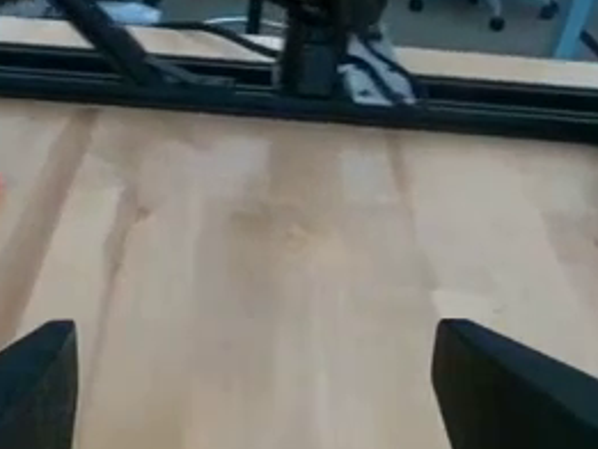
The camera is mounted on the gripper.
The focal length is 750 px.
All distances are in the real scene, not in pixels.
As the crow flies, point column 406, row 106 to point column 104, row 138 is 24.2 centimetres.
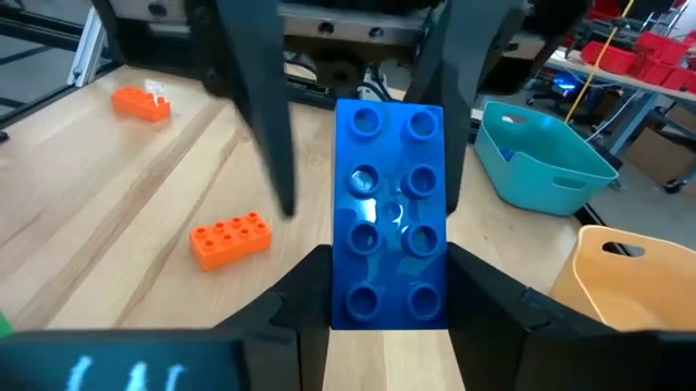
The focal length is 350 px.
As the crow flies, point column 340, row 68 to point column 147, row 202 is 26.3 centimetres.
